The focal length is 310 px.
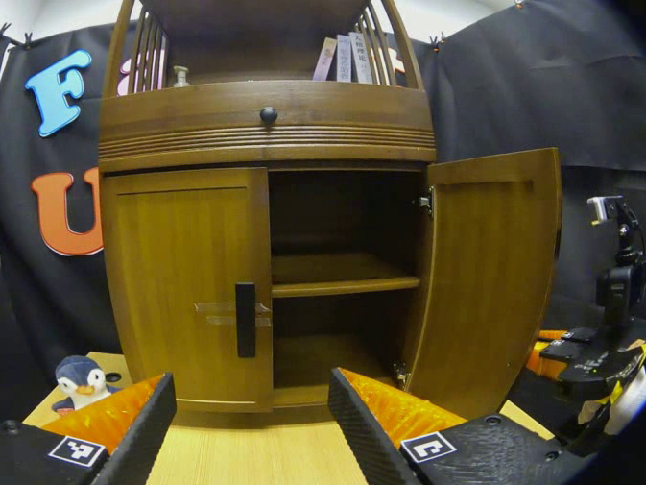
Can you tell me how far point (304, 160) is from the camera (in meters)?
0.432

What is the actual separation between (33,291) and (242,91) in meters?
0.947

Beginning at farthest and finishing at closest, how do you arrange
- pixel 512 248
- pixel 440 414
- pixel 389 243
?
1. pixel 389 243
2. pixel 512 248
3. pixel 440 414

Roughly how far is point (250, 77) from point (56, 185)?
0.686 m

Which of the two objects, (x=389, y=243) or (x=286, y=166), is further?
(x=389, y=243)

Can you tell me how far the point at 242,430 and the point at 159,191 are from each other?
1.835 ft

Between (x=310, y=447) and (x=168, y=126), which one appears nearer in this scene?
(x=168, y=126)

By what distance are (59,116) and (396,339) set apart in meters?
1.164

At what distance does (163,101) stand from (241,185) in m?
0.198

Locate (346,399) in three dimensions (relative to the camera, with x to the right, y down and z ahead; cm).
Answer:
(1.5, 8.0, 12.3)

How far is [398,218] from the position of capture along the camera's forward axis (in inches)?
23.37

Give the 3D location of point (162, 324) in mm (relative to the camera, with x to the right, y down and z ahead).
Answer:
(-255, 155, 434)

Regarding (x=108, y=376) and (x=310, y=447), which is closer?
(x=310, y=447)

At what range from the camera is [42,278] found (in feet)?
2.117

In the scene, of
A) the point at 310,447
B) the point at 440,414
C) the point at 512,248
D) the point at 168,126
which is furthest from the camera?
the point at 310,447

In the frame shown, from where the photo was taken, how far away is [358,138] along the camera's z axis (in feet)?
1.438

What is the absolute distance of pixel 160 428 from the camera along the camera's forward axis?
0.096 m

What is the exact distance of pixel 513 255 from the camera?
0.325 metres

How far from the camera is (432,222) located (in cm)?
46.7

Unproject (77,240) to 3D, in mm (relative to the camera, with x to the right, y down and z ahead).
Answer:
(-714, -6, 691)

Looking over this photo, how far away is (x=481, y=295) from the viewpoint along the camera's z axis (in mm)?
376

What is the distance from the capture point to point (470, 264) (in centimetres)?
39.7

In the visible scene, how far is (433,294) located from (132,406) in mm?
465
